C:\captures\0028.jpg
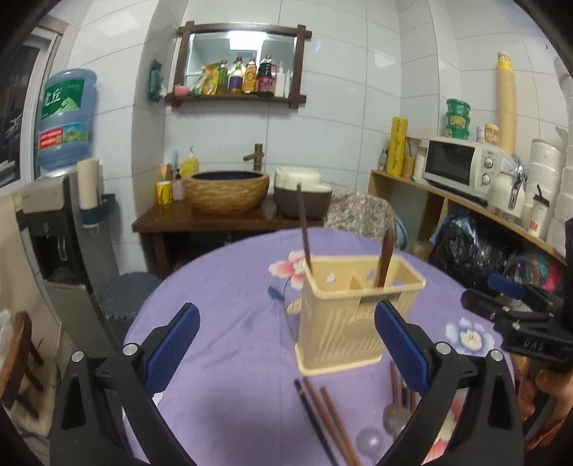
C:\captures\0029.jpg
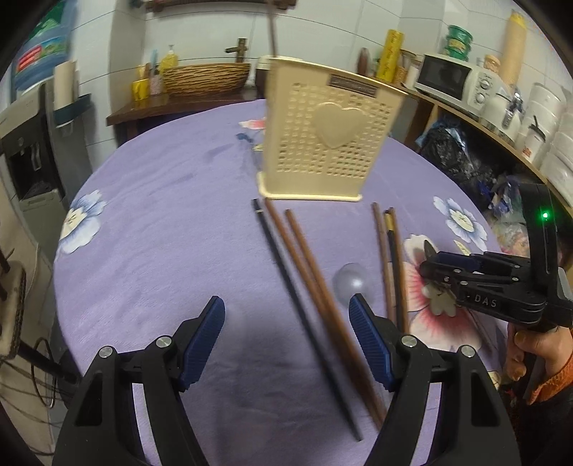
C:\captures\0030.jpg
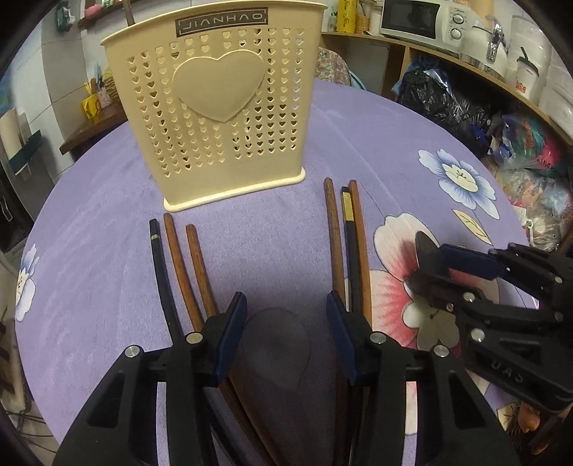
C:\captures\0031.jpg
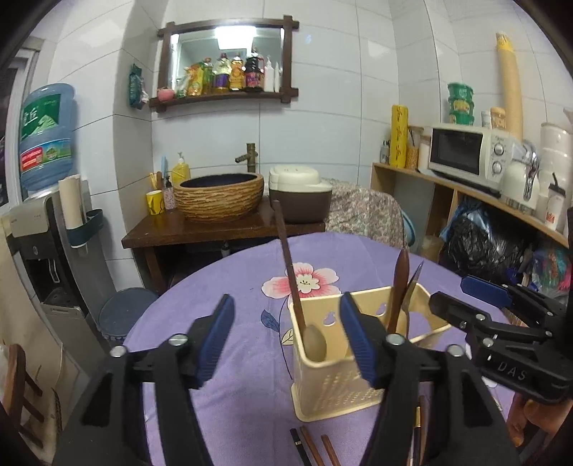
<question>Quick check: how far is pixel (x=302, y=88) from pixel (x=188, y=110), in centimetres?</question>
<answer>approximately 61.1 cm</answer>
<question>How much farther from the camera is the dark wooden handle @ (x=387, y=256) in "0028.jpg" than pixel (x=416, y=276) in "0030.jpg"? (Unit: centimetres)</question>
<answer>14.0 cm</answer>
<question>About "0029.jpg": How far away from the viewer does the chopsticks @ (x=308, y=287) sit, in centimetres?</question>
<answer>approximately 17.2 cm</answer>
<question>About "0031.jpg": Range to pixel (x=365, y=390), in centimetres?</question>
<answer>approximately 17.5 cm</answer>
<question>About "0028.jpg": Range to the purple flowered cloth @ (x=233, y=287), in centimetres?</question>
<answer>approximately 43.4 cm</answer>
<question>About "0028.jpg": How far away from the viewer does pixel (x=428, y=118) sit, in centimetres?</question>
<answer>approximately 95.4 cm</answer>
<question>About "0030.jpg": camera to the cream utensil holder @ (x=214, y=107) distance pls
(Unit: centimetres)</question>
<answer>approximately 11.6 cm</answer>
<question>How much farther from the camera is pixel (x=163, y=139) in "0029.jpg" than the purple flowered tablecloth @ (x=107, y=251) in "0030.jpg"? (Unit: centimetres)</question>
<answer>19.1 cm</answer>
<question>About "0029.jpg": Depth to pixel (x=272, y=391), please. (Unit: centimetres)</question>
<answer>approximately 11.5 cm</answer>
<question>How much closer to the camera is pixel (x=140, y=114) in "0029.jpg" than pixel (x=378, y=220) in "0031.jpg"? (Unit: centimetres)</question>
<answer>28.2 cm</answer>
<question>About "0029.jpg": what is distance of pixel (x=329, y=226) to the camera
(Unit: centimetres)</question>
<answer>approximately 23.1 cm</answer>
